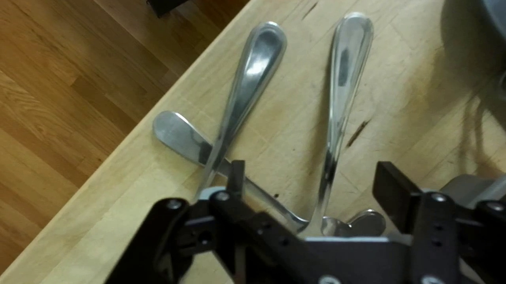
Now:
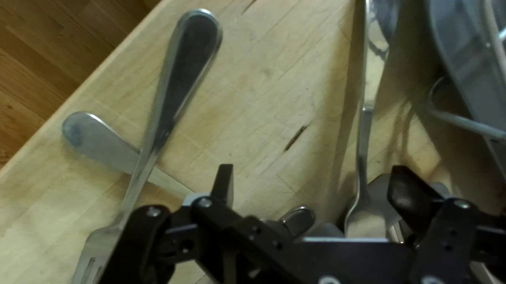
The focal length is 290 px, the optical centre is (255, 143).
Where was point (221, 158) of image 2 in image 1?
[286, 152]
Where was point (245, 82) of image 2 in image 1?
[306, 79]
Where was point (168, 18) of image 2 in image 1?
[241, 27]
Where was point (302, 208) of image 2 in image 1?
[369, 211]
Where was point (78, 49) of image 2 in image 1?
hidden
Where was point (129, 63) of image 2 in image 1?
[210, 66]
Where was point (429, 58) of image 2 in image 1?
[492, 51]
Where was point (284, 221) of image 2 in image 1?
[349, 224]
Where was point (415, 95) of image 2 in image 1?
[483, 88]
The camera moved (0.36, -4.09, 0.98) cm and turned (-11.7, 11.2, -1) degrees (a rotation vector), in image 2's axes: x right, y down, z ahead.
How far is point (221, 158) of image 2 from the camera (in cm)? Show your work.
Same point in image 1: (286, 152)
Lens distortion: small
With the camera's turn undone = (286, 152) rotated by (11.7, -11.2, 1) degrees = (229, 92)
Disparity in y = 92 - 158 = -66 px
Pixels from centre = 92 - 143 = -51 px
Depth = (focal length * move down - pixels from centre * move ahead) / disparity = (290 * (-4.09) - (-51) * 0.98) / (-66) = (-1186.1 - (-49.98)) / (-66) = -1136.12 / (-66) = 17.2 cm
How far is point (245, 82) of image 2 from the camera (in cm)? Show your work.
Same point in image 1: (306, 79)
Lens distortion: small
With the camera's turn undone = (306, 79) rotated by (11.7, -11.2, 1) degrees = (252, 15)
Disparity in y = 15 - 82 = -67 px
Pixels from centre = 15 - 143 = -128 px
Depth = (focal length * move down - pixels from centre * move ahead) / disparity = (290 * (-4.09) - (-128) * 0.98) / (-67) = (-1186.1 - (-125.44)) / (-67) = -1060.66 / (-67) = 15.8 cm
